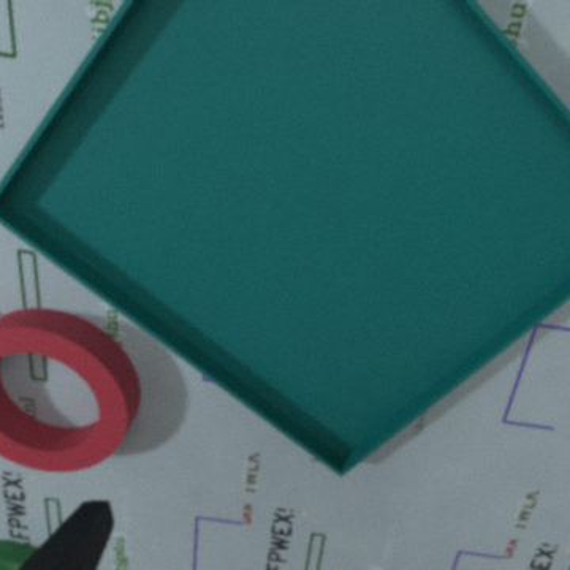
Estimate how far the roll of tape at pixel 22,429 sits to the left or right of the gripper tips.
1. 217 mm to the right
2. 217 mm to the left
-> 2
To have my jaws aim straight at the tray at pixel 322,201, which way in my camera view: up or down?
1. down
2. up
-> 2
How far does the spot at pixel 92,319 sit from the gripper fingertips?
1. 492 mm
2. 880 mm
3. 275 mm
4. 154 mm
-> 3
Give the depth of the roll of tape relative to the camera.
1. 970 mm
2. 599 mm
3. 228 mm
4. 370 mm
-> 4
